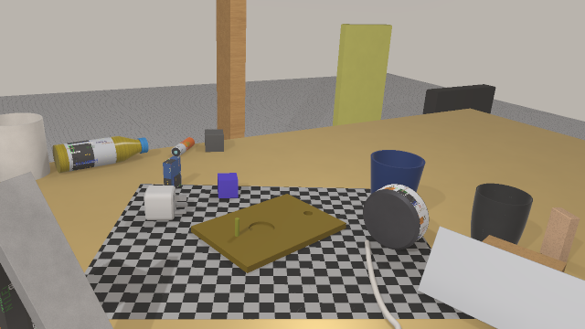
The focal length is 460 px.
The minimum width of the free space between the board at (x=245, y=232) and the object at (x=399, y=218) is 35 mm.
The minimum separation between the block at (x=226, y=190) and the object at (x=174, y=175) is 67 mm.
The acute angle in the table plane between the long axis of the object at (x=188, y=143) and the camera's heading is 10°.
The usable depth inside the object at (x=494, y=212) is 85 mm.
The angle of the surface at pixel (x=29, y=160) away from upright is 0°.
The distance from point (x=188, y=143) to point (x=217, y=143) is 59 mm.
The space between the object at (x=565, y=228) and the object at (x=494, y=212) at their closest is 36 mm.
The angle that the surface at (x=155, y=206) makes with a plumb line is 0°.
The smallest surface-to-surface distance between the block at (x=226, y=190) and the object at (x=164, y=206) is 64 mm.
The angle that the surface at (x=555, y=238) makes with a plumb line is 0°.
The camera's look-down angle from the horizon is 21°.
